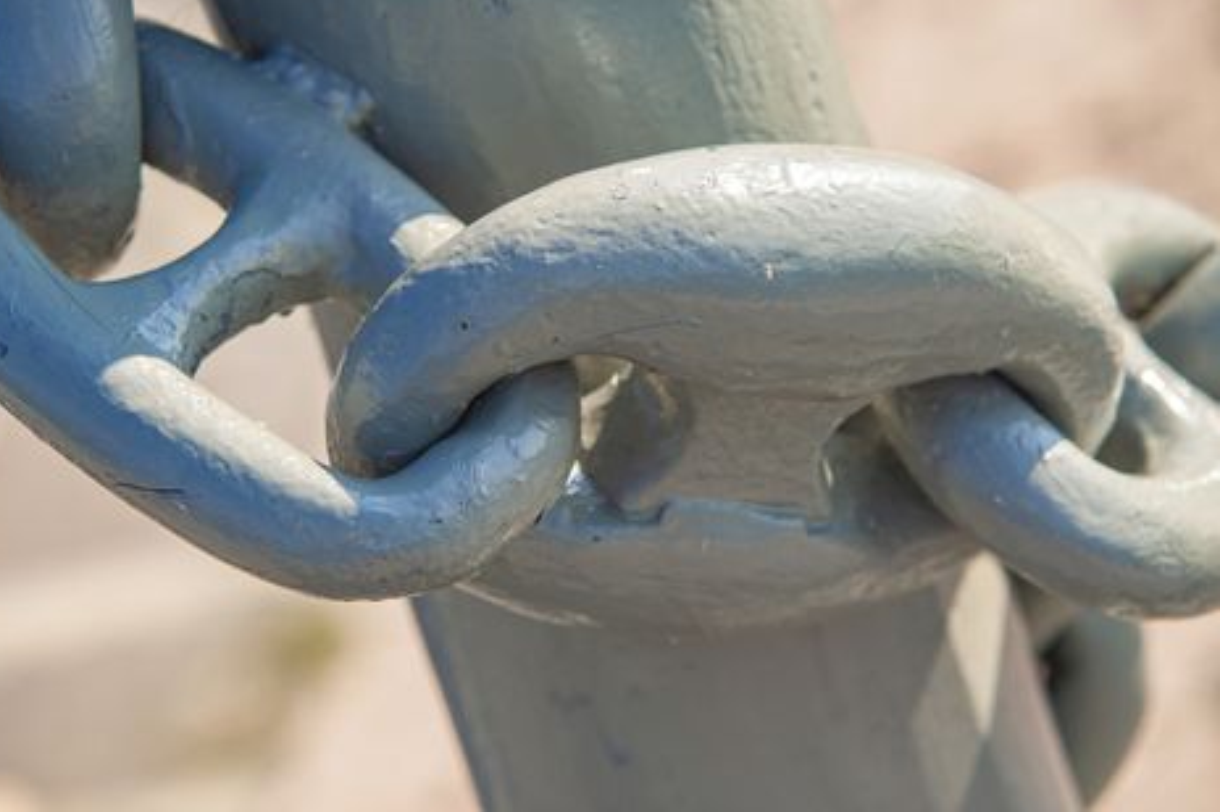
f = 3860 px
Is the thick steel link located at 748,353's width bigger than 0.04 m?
Yes.
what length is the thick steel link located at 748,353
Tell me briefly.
0.143 m, roughly.
